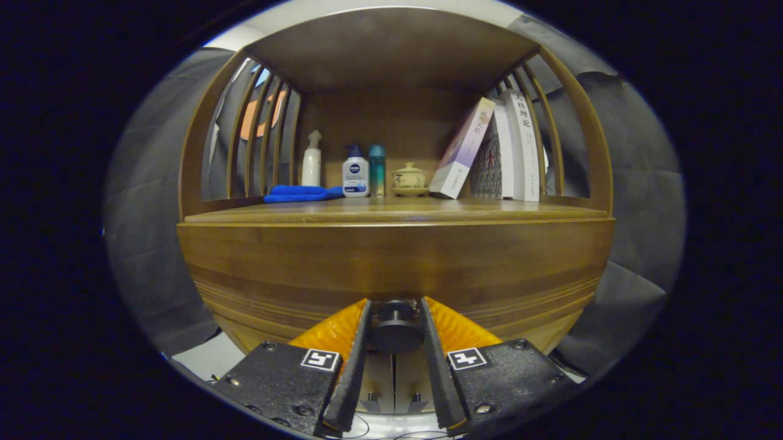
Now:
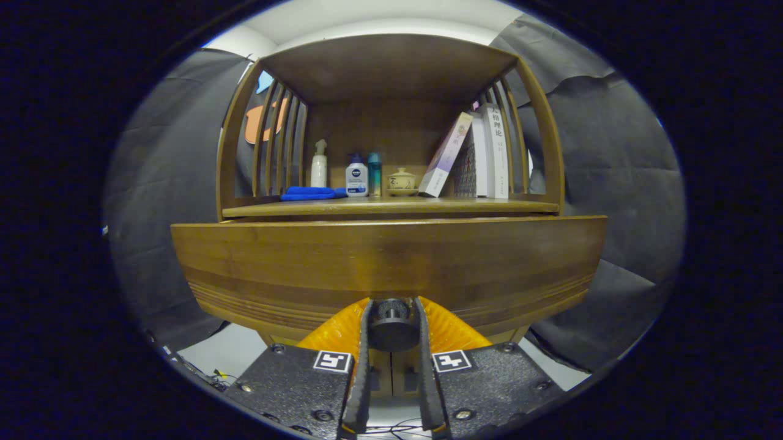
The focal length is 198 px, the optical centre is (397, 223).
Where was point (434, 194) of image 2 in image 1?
[451, 195]
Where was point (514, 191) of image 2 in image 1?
[546, 193]
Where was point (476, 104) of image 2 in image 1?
[494, 92]
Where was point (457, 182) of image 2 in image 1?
[475, 180]
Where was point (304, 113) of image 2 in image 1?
[296, 104]
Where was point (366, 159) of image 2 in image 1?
[366, 153]
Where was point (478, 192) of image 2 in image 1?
[504, 192]
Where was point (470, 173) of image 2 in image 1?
[493, 169]
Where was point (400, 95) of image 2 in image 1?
[407, 81]
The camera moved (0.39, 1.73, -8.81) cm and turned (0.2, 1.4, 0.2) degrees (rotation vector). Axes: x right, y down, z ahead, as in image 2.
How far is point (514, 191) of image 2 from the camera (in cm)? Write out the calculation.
Match in image 1: (546, 193)
Lens distortion: too large to triangulate
Depth by eye ≈ 36.4 cm
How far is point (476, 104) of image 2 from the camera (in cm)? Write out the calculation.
Match in image 1: (494, 92)
Lens distortion: too large to triangulate
Depth by eye ≈ 47.7 cm
